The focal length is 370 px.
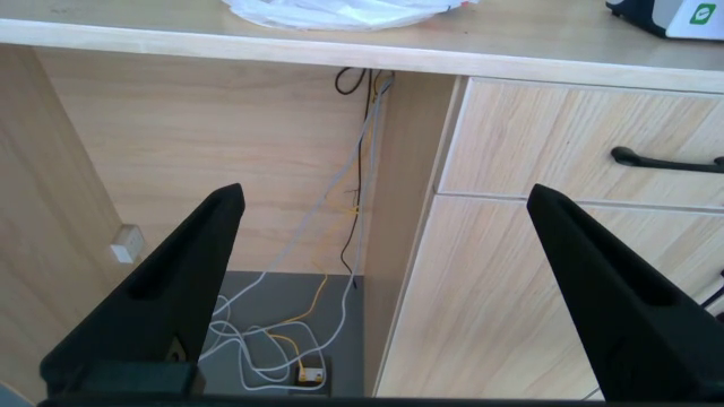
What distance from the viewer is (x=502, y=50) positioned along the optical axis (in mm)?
266

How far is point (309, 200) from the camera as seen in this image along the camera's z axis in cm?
93.3

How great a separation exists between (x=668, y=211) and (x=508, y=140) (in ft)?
0.626

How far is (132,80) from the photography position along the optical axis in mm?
720

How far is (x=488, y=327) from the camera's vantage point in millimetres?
505

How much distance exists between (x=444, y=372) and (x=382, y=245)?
231 mm

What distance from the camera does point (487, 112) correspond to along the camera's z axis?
28.8cm

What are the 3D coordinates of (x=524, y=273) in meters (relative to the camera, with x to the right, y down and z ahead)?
(0.187, 0.075, 0.424)

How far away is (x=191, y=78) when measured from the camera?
2.356 ft

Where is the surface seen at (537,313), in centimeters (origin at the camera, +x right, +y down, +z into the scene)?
(23.0, 13.8, 48.0)

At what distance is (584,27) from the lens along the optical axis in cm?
29.7

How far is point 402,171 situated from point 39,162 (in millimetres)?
700

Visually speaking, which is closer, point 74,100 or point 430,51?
point 430,51

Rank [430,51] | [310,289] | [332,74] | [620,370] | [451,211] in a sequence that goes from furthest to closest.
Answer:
[310,289]
[332,74]
[451,211]
[430,51]
[620,370]

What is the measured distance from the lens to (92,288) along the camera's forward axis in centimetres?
87.2

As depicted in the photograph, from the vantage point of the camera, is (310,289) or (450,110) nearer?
(450,110)

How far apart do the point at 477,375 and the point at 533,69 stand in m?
0.519

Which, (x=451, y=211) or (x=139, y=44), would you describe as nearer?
(x=139, y=44)

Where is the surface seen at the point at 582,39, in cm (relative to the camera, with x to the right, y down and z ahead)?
(17.1, -13.1, 28.4)

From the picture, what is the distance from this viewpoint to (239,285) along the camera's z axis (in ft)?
3.515

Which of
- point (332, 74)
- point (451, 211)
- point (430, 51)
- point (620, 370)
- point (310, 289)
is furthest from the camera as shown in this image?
point (310, 289)

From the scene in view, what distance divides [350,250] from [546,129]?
2.634 ft

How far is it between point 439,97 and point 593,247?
250mm
